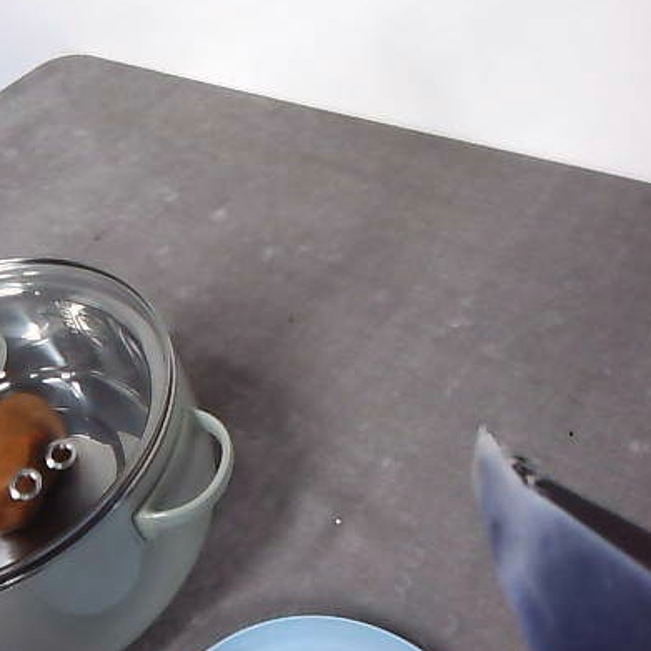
I need to line up with the steamer at (94, 558). How far sideways? Relative to the jaws, the side-to-side position of the steamer at (94, 558) is 62 mm left.
The steamer at (94, 558): does the gripper go up or down in its camera picture to point straight at it? In this camera frame, the fingers aim at the steamer at (94, 558) once they move down.
In gripper-forward terms, how far away is the lid at (77, 377) from the tips? Counting only the direction the gripper points, the lid at (77, 377) is ahead of the jaw tips by 359 mm.
Is the lid at (77, 377) leftwards compared to the claw? Yes or no? Yes
